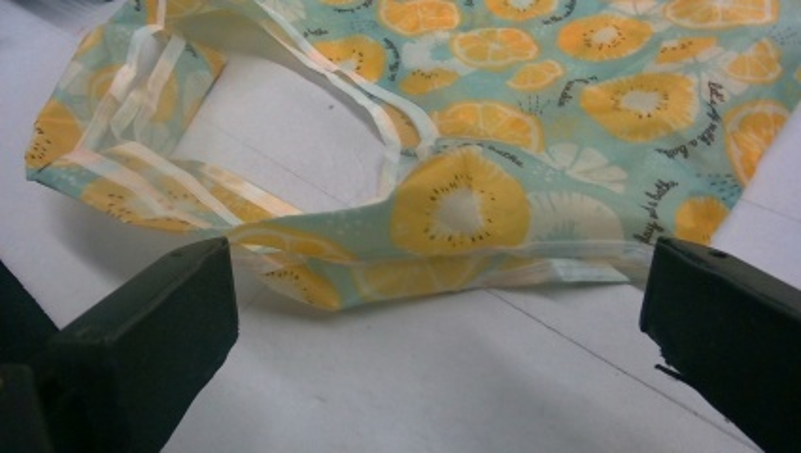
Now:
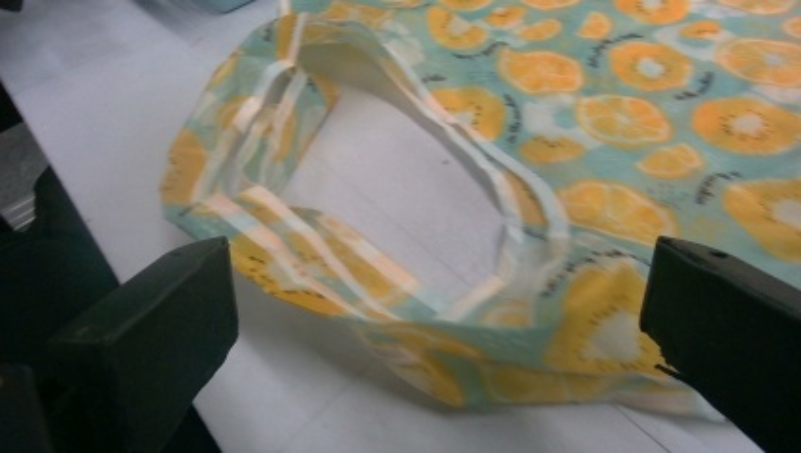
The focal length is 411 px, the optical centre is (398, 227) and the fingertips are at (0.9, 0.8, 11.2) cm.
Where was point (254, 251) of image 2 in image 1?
[113, 189]
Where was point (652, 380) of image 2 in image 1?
[509, 253]
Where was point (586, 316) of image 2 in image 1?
[426, 193]
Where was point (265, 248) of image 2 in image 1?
[126, 186]
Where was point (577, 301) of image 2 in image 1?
[415, 180]
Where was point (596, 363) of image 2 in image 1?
[446, 239]
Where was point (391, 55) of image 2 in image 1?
[269, 13]
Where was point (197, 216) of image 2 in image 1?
[56, 168]
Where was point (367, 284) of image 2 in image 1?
[246, 217]
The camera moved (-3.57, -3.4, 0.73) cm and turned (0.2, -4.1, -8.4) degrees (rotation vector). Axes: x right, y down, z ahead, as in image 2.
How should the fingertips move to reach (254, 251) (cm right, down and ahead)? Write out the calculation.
In image 1: (113, 189)
Lens distortion: small
Corrected for the turn = (113, 189) rotated by (-0.2, 4.1, 8.4) degrees = (163, 155)
Disparity in y = 155 - 251 = -96 px
Pixels from centre = 155 - 227 = -72 px
Depth = (focal length * move down - pixels from centre * move ahead) / disparity = (411 * (-3.4) - (-72) * 0.73) / (-96) = (-1397.4 - (-52.56)) / (-96) = -1344.84 / (-96) = 14.0 cm
Right of the camera = (x - centre x) * depth / focal length = (254 - 398) * 14.0 / 411 = -4.9 cm
Down from the camera = (y - centre y) * depth / focal length = (251 - 227) * 14.0 / 411 = 0.8 cm
From the fingertips = (right, down, depth) - fingertips = (-4.9, 0.8, 14.0) - (0.9, 0.8, 11.2) = (-5.8, 0.0, 2.8) cm
If I closed now, would that point be between the fingertips? no
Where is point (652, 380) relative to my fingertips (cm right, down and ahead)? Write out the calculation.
In image 1: (509, 253)
Lens distortion: small
Corrected for the turn = (509, 253) rotated by (-0.2, 4.1, 8.4) degrees = (536, 273)
Disparity in x = 536 - 652 = -116 px
Pixels from centre = 536 - 398 = 138 px
Depth = (focal length * move right - pixels from centre * move ahead) / disparity = (411 * (-3.57) - 138 * 0.73) / (-116) = (-1467.27 - 100.74) / (-116) = -1568.01 / (-116) = 13.5 cm
Right of the camera = (x - centre x) * depth / focal length = (652 - 398) * 13.5 / 411 = 8.3 cm
Down from the camera = (y - centre y) * depth / focal length = (380 - 227) * 13.5 / 411 = 5.0 cm
From the fingertips = (right, down, depth) - fingertips = (8.3, 5.0, 13.5) - (0.9, 0.8, 11.2) = (7.4, 4.2, 2.3) cm
If I closed now, would that point be between the fingertips? no
